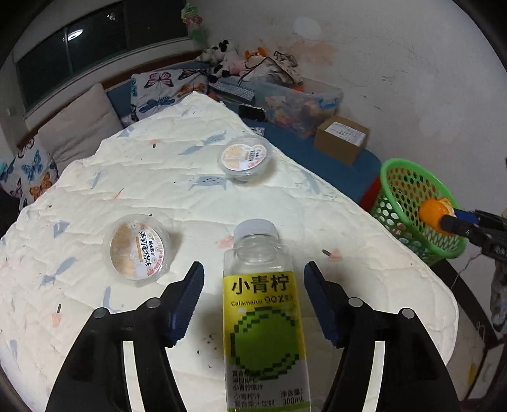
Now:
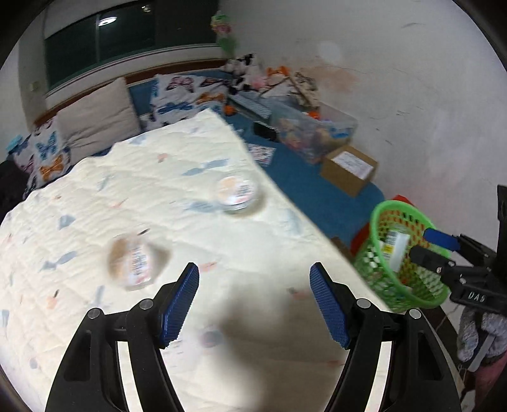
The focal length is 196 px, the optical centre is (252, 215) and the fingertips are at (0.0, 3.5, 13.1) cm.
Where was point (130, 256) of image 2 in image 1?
[137, 243]
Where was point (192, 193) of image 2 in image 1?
[194, 170]
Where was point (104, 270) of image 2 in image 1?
[107, 268]
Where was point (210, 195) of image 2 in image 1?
[215, 167]
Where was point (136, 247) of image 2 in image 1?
[143, 232]
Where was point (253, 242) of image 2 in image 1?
[272, 208]
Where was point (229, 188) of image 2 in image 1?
[236, 155]
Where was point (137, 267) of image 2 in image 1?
[147, 255]
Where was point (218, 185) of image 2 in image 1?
[224, 155]
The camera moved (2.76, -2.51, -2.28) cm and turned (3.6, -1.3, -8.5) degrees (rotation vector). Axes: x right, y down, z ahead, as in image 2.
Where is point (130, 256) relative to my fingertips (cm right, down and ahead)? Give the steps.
Same point in image 1: (137, 243)
Lens distortion: too large to triangulate
Depth ≈ 18.7 cm
Right of the camera ≈ -13.9 cm
Down from the camera ≈ 4.6 cm
Offset = (right, down, depth) - fingertips = (-13.9, 4.6, 18.7) - (0.0, 3.5, 13.1) = (-13.9, 1.1, 5.6) cm
Would closing now pinch that exact spot? no
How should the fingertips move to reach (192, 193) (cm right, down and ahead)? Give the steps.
Same point in image 1: (194, 170)
Lens distortion: too large to triangulate
Depth ≈ 30.0 cm
Right of the camera ≈ -9.7 cm
Down from the camera ≈ -3.5 cm
Offset = (right, down, depth) - fingertips = (-9.7, -3.5, 30.0) - (0.0, 3.5, 13.1) = (-9.7, -7.0, 16.9) cm
Would closing now pinch that exact spot? no
